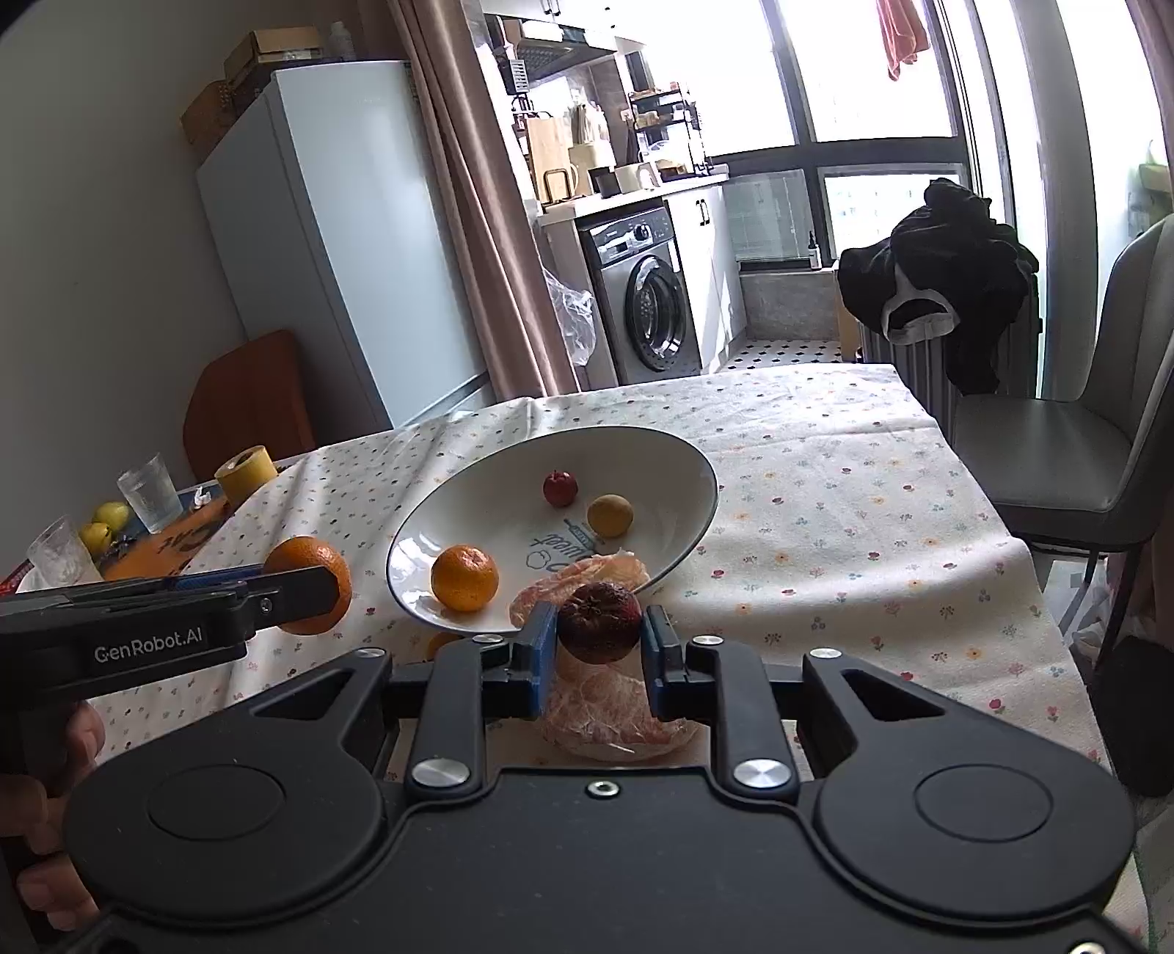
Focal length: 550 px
### Estimate the true distance between the small orange fruit at pixel (462, 571) and the dark red fruit at pixel (601, 614). Reply in plain English.
In the real scene, the small orange fruit at pixel (462, 571) and the dark red fruit at pixel (601, 614) are separated by 180 millimetres, point to point.

### The small orange fruit at pixel (462, 571) less wide than 90 millimetres? True or false?
True

### Which one is closer up, the dark red fruit at pixel (601, 614) or the white bowl at pixel (495, 508)? Reply in plain English.
Between the dark red fruit at pixel (601, 614) and the white bowl at pixel (495, 508), the one more in the foreground is the dark red fruit.

### How far off is the small orange fruit at pixel (462, 571) from whoever took this picture? Reply in plain English.
From the viewpoint of this photo, the small orange fruit at pixel (462, 571) is 298 millimetres away.

